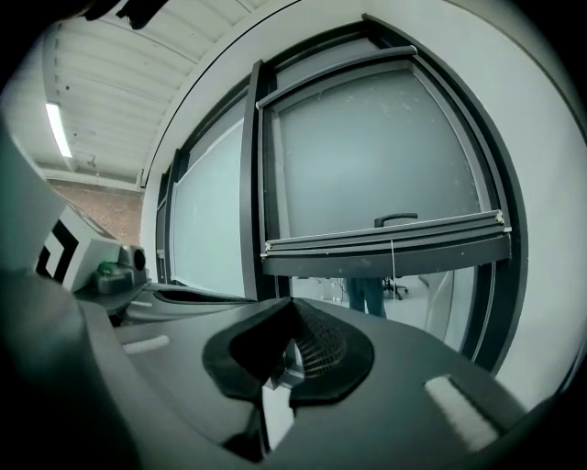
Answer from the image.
Where in the image can you see any bar? Answer: (386, 241)
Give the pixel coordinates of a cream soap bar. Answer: cream soap bar not found
Is the point at (404, 267) or is the point at (259, 133) the farther one from the camera? Answer: the point at (259, 133)
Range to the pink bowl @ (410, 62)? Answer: pink bowl not found
Can you tell how far the point at (328, 133) is from the camera? Answer: 0.550m
